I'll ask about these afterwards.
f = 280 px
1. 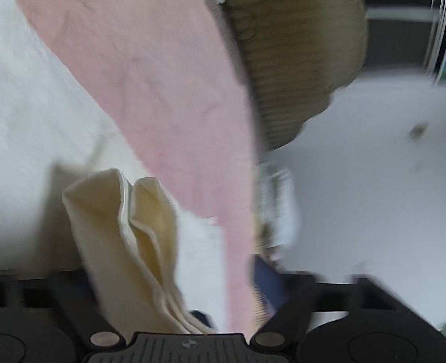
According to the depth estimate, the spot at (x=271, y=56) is 1.52 m from the camera.
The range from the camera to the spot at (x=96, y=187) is 0.11 m.
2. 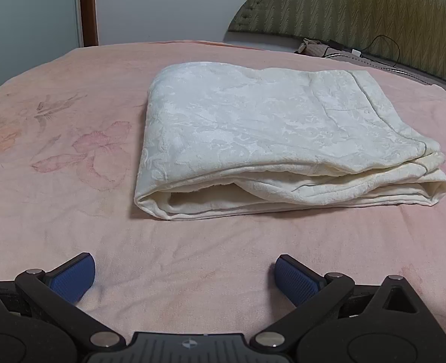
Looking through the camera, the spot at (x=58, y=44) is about 1.05 m away.
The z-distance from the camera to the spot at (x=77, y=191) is 0.16 m.
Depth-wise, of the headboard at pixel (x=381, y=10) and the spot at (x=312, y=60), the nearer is the spot at (x=312, y=60).
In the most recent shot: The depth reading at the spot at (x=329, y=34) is 1.25 m.
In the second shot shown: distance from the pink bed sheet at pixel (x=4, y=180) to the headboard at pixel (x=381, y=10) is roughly 1.71 m
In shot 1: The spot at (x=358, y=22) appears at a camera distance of 1.27 m.
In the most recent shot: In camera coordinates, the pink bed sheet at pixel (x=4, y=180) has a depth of 0.16 m.
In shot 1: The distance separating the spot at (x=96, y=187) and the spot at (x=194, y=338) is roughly 0.07 m.
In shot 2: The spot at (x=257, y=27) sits 1.26 m from the camera.
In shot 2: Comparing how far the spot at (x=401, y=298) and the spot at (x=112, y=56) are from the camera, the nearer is the spot at (x=401, y=298).
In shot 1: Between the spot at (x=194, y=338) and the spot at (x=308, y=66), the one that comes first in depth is the spot at (x=194, y=338).
